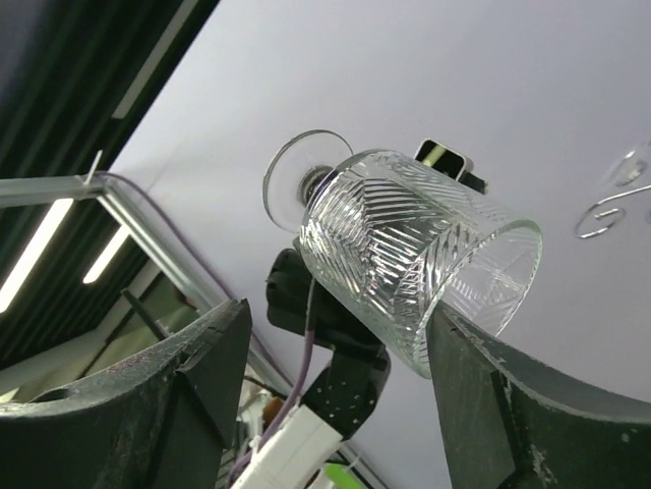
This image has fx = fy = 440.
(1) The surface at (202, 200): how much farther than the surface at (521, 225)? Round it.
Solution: 26 in
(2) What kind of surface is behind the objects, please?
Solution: A plain, pale grey-white surface
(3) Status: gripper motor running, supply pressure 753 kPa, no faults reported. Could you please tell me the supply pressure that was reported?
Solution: The reported supply pressure is 753 kPa.
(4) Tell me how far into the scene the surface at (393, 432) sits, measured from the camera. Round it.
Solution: 30 in
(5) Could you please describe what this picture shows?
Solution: A patterned clear glass tumbler is seen near two dark gripper fingers, with a pale surface, a robot arm and some ceiling lights around it in a tilted view.
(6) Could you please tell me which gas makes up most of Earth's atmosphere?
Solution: Nitrogen makes up most of Earth's atmosphere.
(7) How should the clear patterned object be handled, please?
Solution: Please grip it gently, as it looks like glass and could break.
